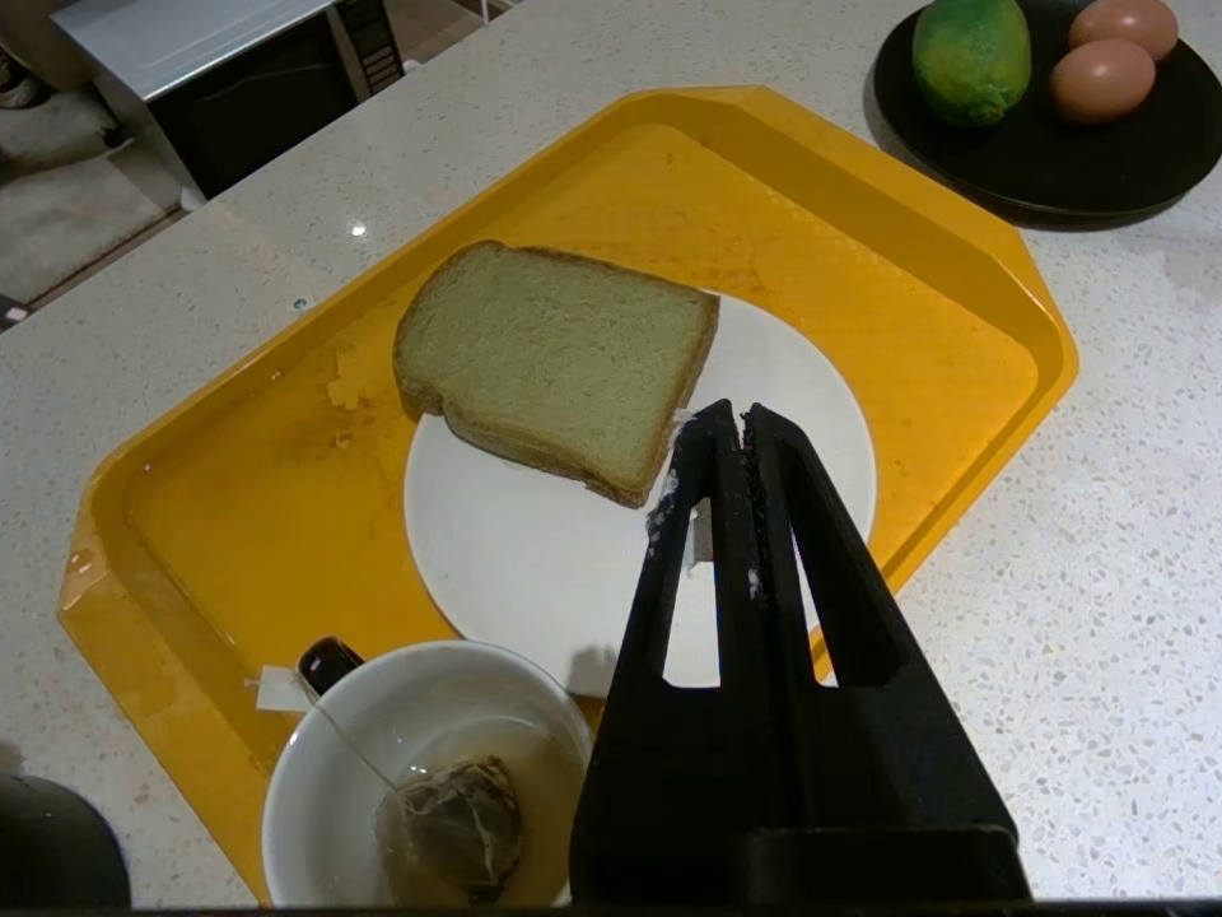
Question: In the photo, is the pale green bread right or left of the yellow tray at [239, 558]?
Answer: Right

Question: relative to the camera, is the white mug farther or closer than the pale green bread?
Answer: Closer

Question: If the pale green bread were slid to the white plate at [528, 545], which way would it move in the image, down or up?
Answer: Down

